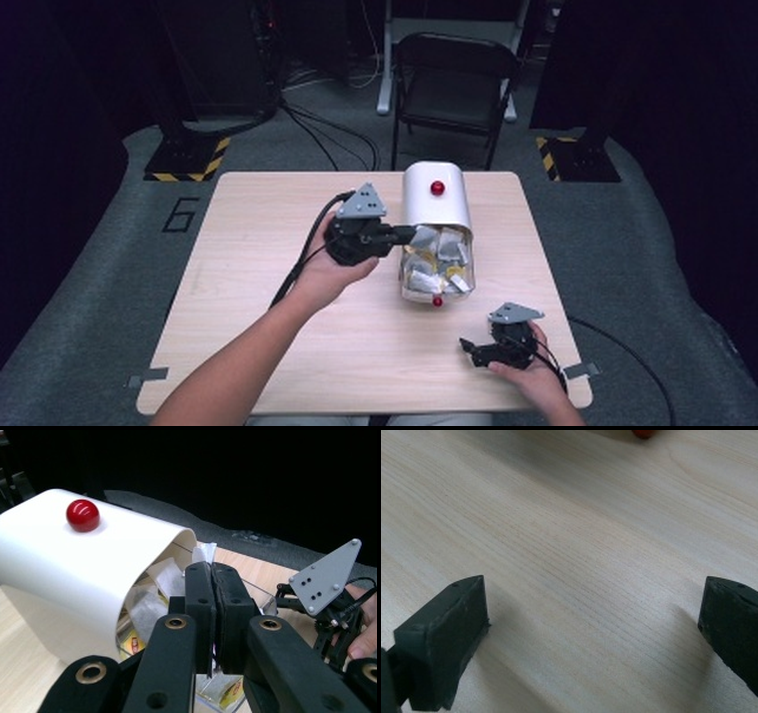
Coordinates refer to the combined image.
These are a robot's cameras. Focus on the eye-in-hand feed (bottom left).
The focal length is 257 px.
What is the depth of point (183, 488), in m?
1.600
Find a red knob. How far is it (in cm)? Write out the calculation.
Pixel: (82, 515)
Endpoints: (66, 515), (99, 515)
Span in the image = 99 − 66 = 33 px
Real span ≈ 2.5 cm
Distance = focal length × real span ÷ span in the image = 257 × 2.5 ÷ 33 = 19.5 cm
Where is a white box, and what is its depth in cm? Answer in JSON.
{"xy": [66, 583], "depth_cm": 19.2}
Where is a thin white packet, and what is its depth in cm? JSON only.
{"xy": [204, 553], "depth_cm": 14.2}
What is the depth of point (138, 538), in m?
0.205
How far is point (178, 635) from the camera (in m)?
0.067
